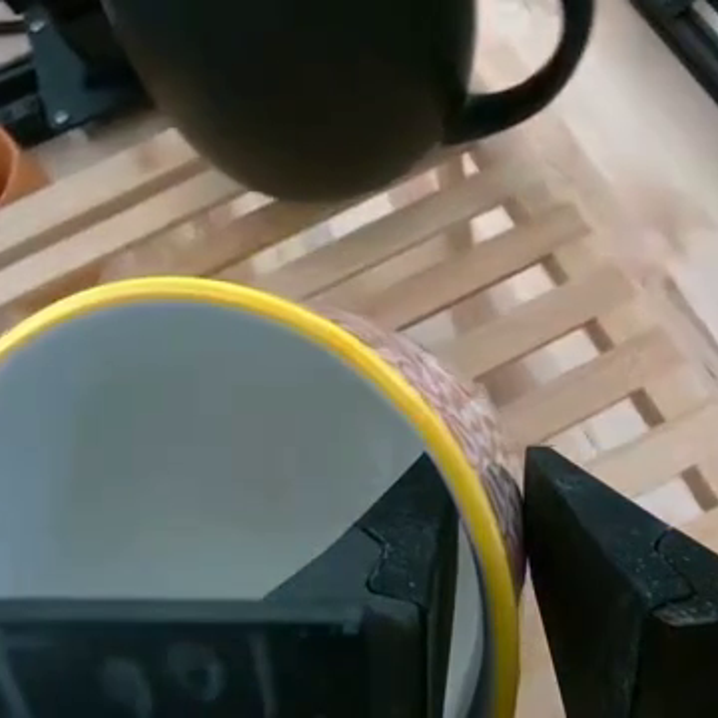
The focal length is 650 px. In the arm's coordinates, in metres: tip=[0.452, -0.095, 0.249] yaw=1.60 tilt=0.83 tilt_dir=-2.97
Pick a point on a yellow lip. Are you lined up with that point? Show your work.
Yellow lip: at (164, 288)
Spot straight below the gripper: (526, 612)
Offset right in the picture ≈ -0.045 m
Offset up in the picture ≈ 0.020 m
Picture right, in the arm's axes = (cos(yaw), sin(yaw)) = (cos(1.60), sin(1.60)) = (-0.029, 1.000)
Picture up, in the arm's axes = (-sin(yaw), cos(yaw)) = (-1.000, -0.029)
Move = offset right × picture right + offset up × picture up = -0.045 × (-0.029, 1.000) + 0.020 × (-1.000, -0.029) = (-0.019, -0.046) m
New position = tip + move = (0.452, -0.095) + (-0.019, -0.046) = (0.433, -0.141) m
Length of the move = √((-0.019)² + (-0.046)²) = 0.050 m
Lined up (within 0.02 m)? 0.050 ≥ 0.02, so no
